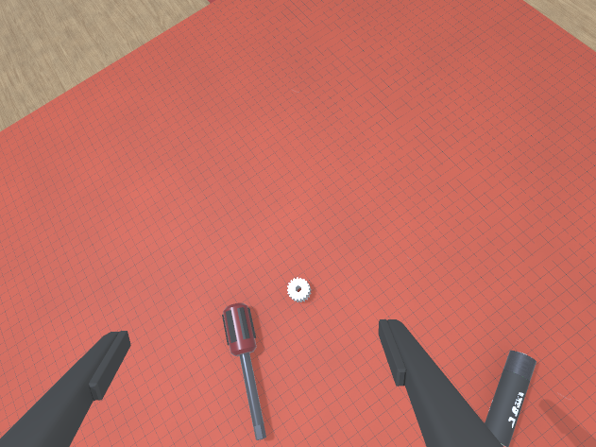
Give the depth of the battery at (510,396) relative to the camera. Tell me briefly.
I'd say 27.9 cm.
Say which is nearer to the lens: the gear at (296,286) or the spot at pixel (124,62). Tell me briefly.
The gear at (296,286) is the nearer one.
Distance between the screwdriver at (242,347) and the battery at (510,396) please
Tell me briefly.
They're about 20.2 cm apart.
